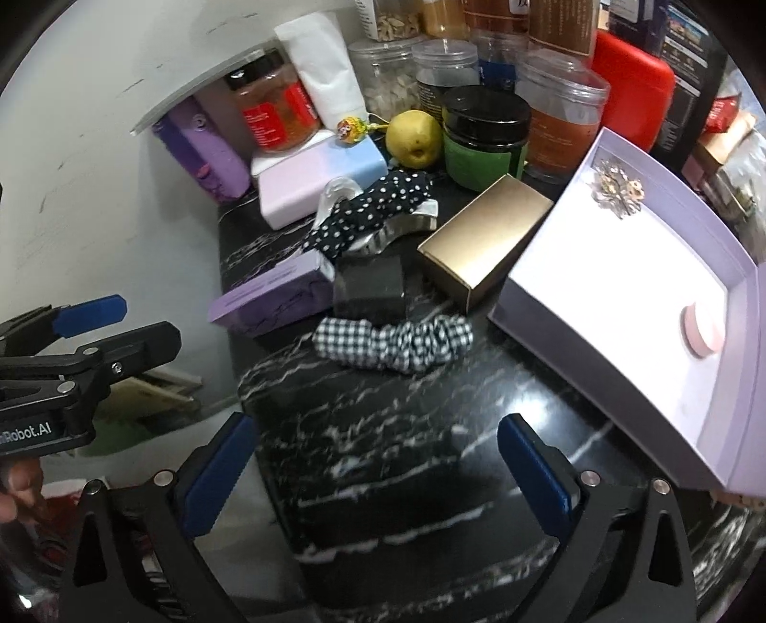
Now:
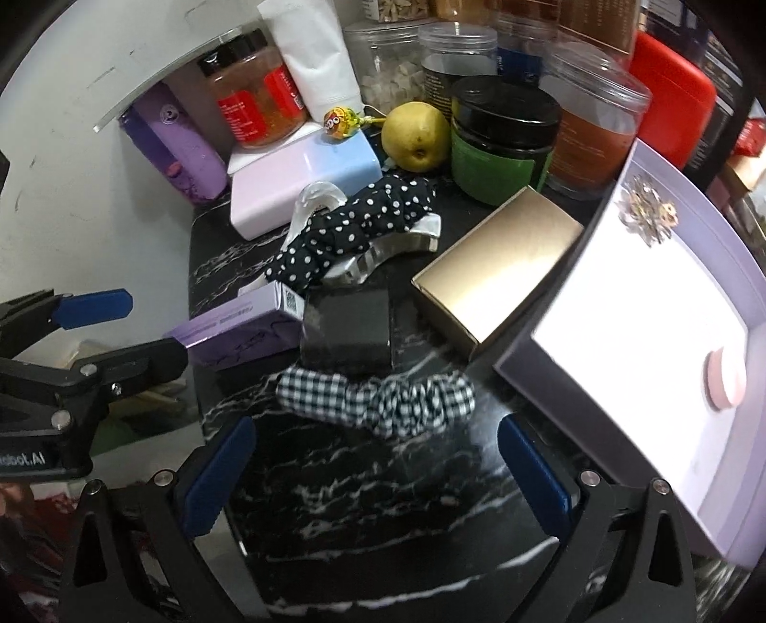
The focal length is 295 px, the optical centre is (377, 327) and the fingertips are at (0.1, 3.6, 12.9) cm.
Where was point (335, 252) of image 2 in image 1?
[358, 229]
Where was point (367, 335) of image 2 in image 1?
[385, 290]
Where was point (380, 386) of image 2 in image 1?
[398, 326]
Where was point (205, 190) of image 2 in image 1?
[231, 189]
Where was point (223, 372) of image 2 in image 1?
[259, 338]
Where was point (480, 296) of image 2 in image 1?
[471, 255]
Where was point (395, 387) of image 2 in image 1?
[410, 326]
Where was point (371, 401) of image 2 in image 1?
[391, 338]
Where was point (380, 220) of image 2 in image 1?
[391, 204]
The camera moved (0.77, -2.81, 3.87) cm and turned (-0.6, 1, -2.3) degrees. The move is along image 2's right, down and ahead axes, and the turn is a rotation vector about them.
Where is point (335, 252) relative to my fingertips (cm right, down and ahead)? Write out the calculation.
In image 1: (358, 229)
Lens distortion: too large to triangulate
Depth by eye: about 14.0 cm
Right of the camera = (x - centre x) * depth / focal length = (335 - 377) * 14.0 / 295 = -2.0 cm
Down from the camera = (y - centre y) * depth / focal length = (252 - 327) * 14.0 / 295 = -3.6 cm
From the fingertips = (right, down, depth) - fingertips = (-2.0, -3.6, 14.0) - (0.1, 3.6, 12.9) = (-2.1, -7.2, 1.1) cm
Between the fingers? no
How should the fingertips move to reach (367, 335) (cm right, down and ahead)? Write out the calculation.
In image 1: (385, 290)
Lens distortion: small
Without the rotation = (385, 290) rotated by (0.6, -1, 2.3) degrees = (381, 287)
Disparity in y = 287 - 335 = -48 px
Pixels from centre = 287 - 327 = -40 px
Depth = (focal length * move down - pixels from centre * move ahead) / disparity = (295 * (-2.81) - (-40) * 3.87) / (-48) = (-828.95 - (-154.8)) / (-48) = -674.15 / (-48) = 14.0 cm
Right of the camera = (x - centre x) * depth / focal length = (367 - 377) * 14.0 / 295 = -0.5 cm
Down from the camera = (y - centre y) * depth / focal length = (335 - 327) * 14.0 / 295 = 0.4 cm
From the fingertips = (right, down, depth) - fingertips = (-0.5, 0.4, 14.0) - (0.1, 3.6, 12.9) = (-0.6, -3.2, 1.1) cm
Between the fingers? no
